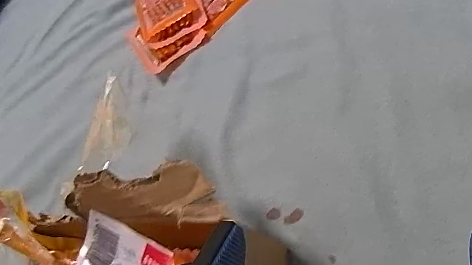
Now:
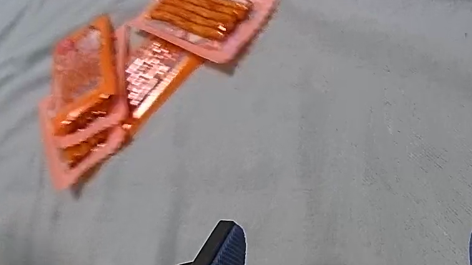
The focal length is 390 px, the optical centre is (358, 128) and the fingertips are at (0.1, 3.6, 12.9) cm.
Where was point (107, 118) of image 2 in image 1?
[190, 27]
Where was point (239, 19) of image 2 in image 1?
out of view
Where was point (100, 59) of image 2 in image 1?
out of view
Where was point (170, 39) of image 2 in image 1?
out of view
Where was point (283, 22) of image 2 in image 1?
out of view
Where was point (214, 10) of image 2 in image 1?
out of view
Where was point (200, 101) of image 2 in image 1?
[259, 12]
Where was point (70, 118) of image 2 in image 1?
[161, 29]
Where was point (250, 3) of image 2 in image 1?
out of view
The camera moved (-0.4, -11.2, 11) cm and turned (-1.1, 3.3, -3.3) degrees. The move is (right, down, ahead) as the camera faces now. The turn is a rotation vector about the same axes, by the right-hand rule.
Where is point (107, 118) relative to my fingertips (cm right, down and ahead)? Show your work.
Match in image 1: (190, 27)
Lens distortion: too large to triangulate
Estimated depth: about 23.2 cm
Right of the camera: about -17.6 cm
Down from the camera: about -0.7 cm
From the fingertips = (right, down, depth) - fingertips = (-17.6, -0.7, 23.2) - (0.1, 3.6, 12.9) = (-17.7, -4.3, 10.3) cm
Would the fingertips close on that exact spot? no
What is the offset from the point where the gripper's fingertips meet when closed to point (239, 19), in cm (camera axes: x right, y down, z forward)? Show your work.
Match in image 1: out of view, so can't triangulate
Estimated depth: about 25.7 cm
Right of the camera: about -8.4 cm
Down from the camera: about -7.7 cm
From the fingertips = (right, down, depth) - fingertips = (-8.4, -7.7, 25.7) - (0.1, 3.6, 12.9) = (-8.5, -11.3, 12.8) cm
Would the fingertips close on that exact spot? no
